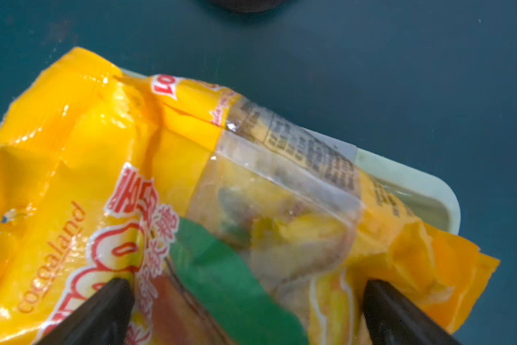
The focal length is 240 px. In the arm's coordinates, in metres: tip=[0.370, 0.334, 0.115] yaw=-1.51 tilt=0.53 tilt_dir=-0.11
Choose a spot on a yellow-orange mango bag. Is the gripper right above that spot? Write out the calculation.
Yellow-orange mango bag: at (156, 184)
Where the gripper would land: (231, 230)
Error right in the image ≈ -0.034 m
Error up in the image ≈ 0.040 m
Image right, in the arm's axes = (cos(yaw), sin(yaw)) = (cos(-1.51), sin(-1.51)) = (0.061, -0.998)
Image up, in the arm's axes = (-sin(yaw), cos(yaw)) = (0.998, 0.061)
Move = error right * image right + error up * image up = -0.034 * (0.061, -0.998) + 0.040 * (0.998, 0.061) = (0.038, 0.036) m
New position = tip + move = (0.370, 0.334) + (0.038, 0.036) = (0.408, 0.370) m
Length of the move = sqrt(0.038^2 + 0.036^2) = 0.052 m
Lined up (within 0.02 m)? 0.052 >= 0.02, so no
